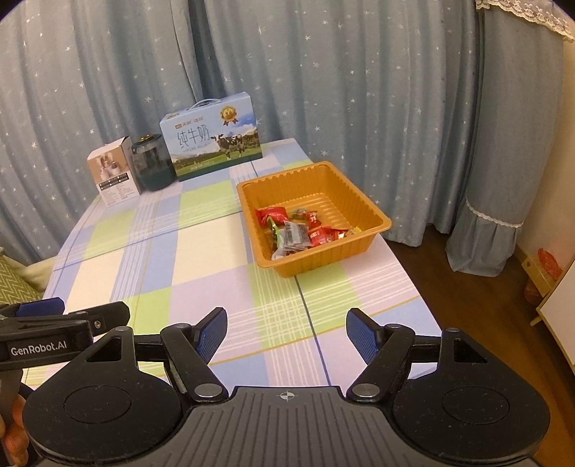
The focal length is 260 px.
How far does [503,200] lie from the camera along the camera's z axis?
0.932 meters

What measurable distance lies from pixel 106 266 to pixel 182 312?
28.6 centimetres

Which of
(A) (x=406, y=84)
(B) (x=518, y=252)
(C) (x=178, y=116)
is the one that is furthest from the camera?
(B) (x=518, y=252)

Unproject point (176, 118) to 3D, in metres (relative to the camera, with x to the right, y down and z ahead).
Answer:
(-0.313, -0.371, 0.660)

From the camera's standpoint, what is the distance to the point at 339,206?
1.780ft

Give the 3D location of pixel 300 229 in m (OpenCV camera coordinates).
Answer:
(0.024, -0.034, 0.477)

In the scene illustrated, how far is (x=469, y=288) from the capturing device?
1.201m

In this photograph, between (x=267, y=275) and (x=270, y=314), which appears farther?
(x=267, y=275)

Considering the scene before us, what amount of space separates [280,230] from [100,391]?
1.449 ft

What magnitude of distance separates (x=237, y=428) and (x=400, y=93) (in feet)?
4.106

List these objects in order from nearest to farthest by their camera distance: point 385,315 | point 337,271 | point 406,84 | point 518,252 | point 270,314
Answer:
point 385,315
point 270,314
point 337,271
point 406,84
point 518,252

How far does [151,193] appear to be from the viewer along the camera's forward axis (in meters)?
0.758

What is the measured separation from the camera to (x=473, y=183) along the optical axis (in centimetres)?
107.1

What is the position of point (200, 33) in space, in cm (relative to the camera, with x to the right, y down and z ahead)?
(-29.4, -73.5, 66.5)

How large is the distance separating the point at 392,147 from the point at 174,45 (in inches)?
39.95

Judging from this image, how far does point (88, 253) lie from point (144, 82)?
0.655 meters

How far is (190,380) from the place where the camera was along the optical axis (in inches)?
2.34

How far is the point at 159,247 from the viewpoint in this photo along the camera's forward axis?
54.8 cm

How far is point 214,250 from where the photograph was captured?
1.688 feet

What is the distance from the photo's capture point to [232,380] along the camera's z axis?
31.6 centimetres

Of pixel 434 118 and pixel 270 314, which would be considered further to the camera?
pixel 434 118

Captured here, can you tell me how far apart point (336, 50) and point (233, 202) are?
0.701m

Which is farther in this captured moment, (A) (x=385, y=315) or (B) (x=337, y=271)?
(B) (x=337, y=271)
